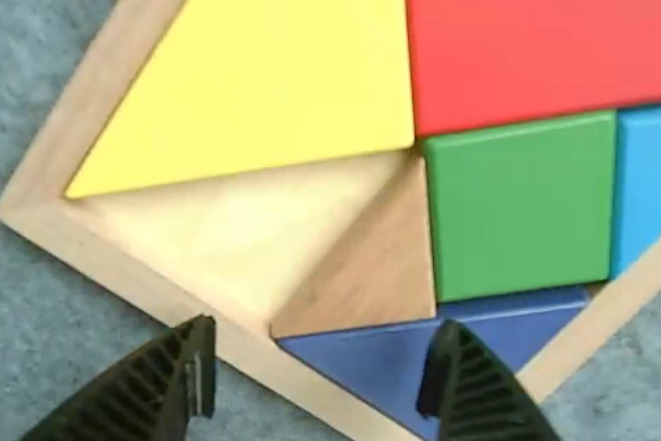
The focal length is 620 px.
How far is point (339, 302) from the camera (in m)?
0.131
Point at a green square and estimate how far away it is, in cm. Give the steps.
Location: (519, 192)
Edges: (432, 219), (612, 194)
Span in the image = √((612 - 432)² + (219 - 194)²) = 182 px
True span ≈ 3.3 cm
Distance = focal length × true span / span in the image = 620 × 3.3 / 182 = 11.2 cm
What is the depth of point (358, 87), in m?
0.112
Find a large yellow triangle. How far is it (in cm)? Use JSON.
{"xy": [278, 68], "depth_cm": 11.1}
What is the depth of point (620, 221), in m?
0.120
